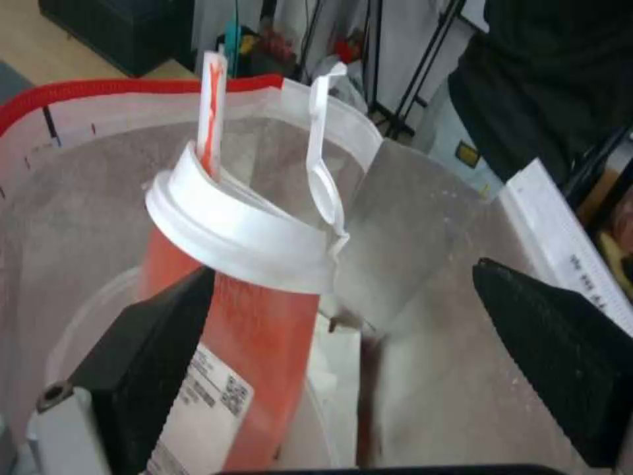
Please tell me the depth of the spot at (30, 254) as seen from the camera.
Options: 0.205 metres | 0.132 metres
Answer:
0.205 metres
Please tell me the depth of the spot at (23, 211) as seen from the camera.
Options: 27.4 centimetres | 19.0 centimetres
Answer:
19.0 centimetres
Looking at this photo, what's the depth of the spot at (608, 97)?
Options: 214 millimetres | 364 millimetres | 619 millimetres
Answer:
619 millimetres
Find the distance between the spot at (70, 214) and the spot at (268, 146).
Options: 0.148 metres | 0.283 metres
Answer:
0.148 metres
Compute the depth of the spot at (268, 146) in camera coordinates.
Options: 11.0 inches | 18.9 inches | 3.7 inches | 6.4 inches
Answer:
11.0 inches
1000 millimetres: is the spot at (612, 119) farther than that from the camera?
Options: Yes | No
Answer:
No
